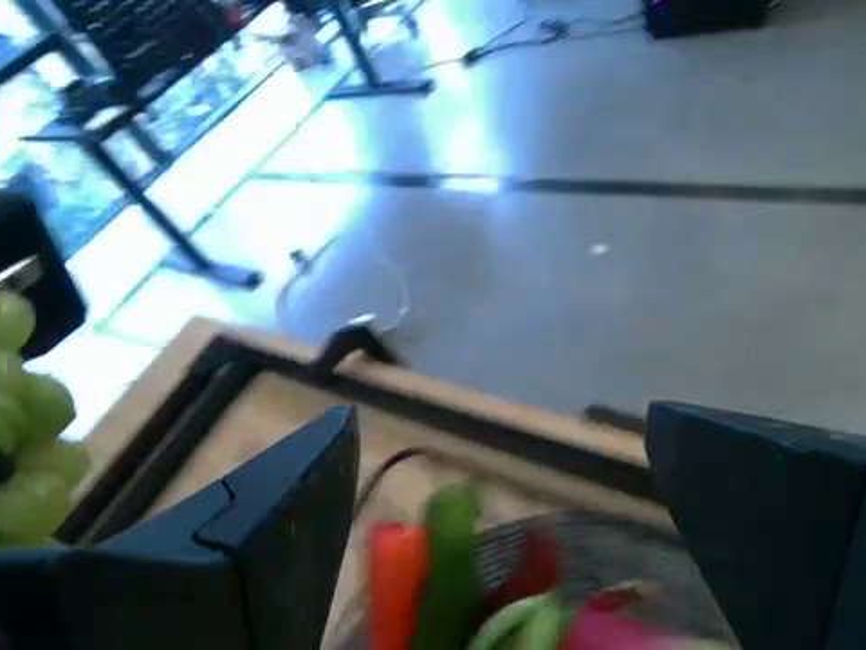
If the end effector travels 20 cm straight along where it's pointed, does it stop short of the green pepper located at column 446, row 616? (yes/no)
No
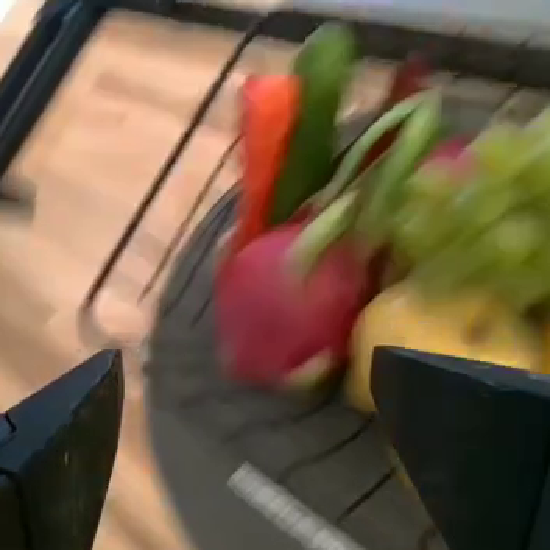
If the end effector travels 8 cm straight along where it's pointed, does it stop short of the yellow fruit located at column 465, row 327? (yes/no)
Yes
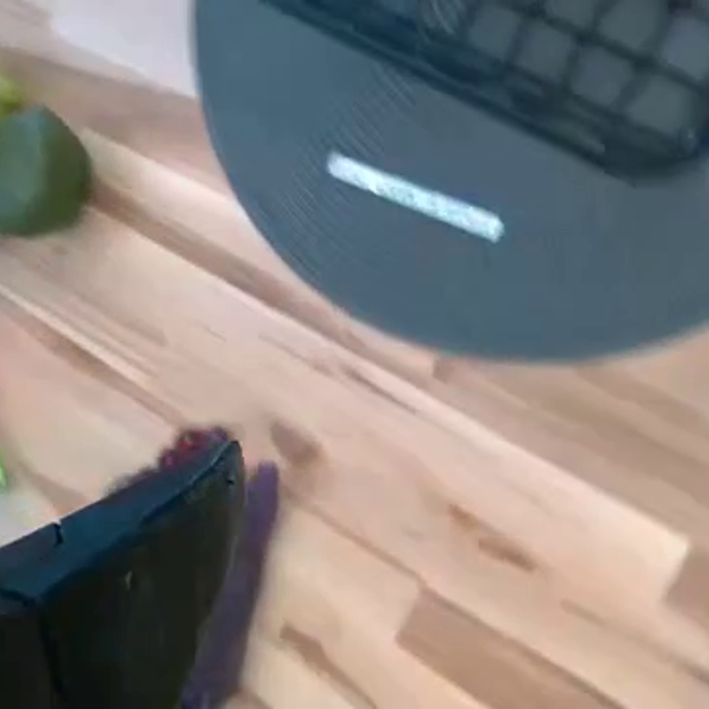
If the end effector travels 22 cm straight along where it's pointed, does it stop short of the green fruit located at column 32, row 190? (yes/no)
Yes
